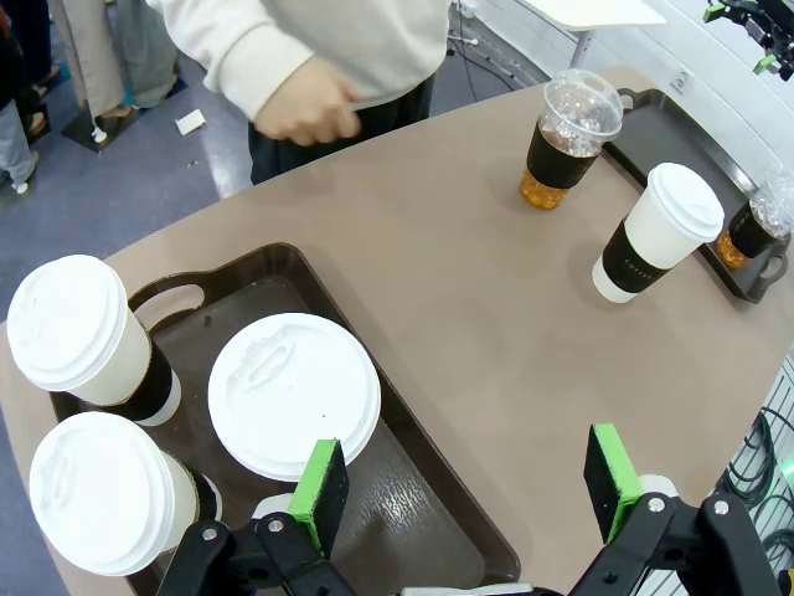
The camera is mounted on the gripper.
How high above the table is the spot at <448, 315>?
0 mm.
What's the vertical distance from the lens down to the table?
397 mm.
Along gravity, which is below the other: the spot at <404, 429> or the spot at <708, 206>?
The spot at <404, 429>.
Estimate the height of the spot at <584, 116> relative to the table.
157 mm.
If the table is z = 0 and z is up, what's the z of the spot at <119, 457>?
174 mm.
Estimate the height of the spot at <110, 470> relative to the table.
175 mm.
